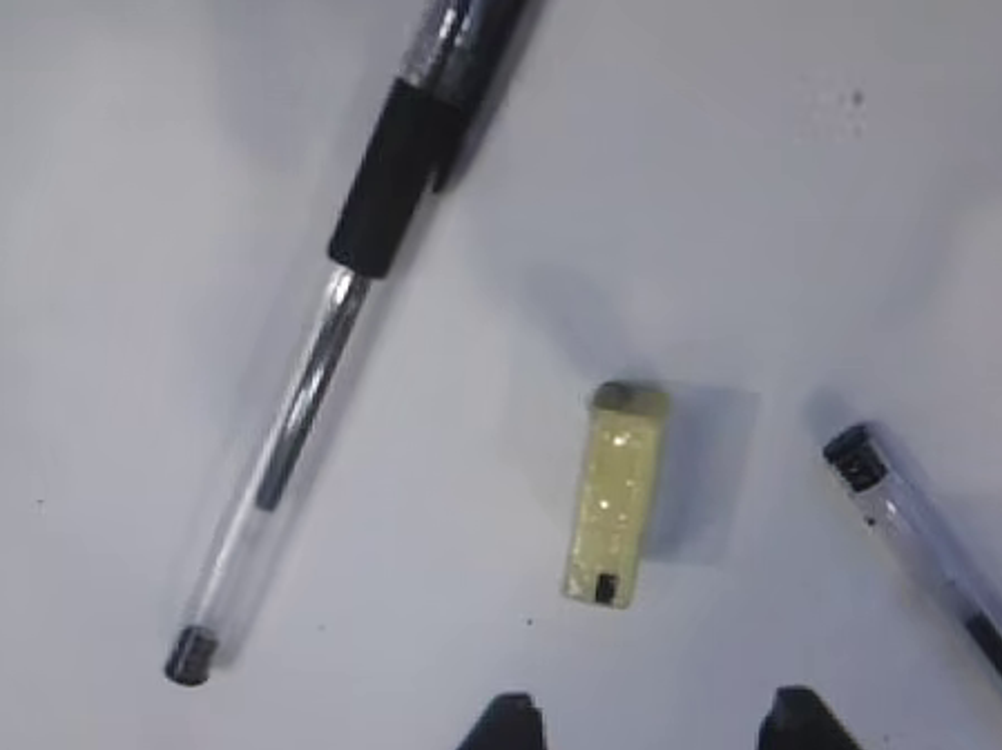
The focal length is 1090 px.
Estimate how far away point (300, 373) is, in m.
0.187
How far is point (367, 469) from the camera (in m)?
0.194
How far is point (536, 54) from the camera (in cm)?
17.2
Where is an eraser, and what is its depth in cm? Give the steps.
Pixel: (612, 525)
Edge pixels: (599, 604), (632, 385)
Apparent size = √((632 − 599)² + (604 − 385)²) = 221 px
True size ≈ 3.6 cm
Depth = focal length × true size ÷ apparent size = 1090 × 3.6 ÷ 221 = 17.8 cm
